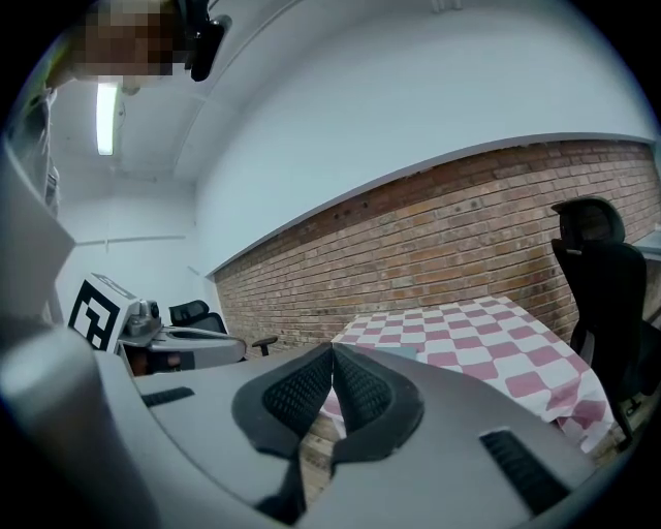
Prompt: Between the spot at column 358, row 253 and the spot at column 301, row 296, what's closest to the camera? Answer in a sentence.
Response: The spot at column 358, row 253 is nearer the lens.

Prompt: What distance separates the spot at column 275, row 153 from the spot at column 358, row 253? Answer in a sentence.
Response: It comes to 98 centimetres.

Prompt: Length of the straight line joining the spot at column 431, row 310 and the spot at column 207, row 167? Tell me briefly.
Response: Close to 316 centimetres.

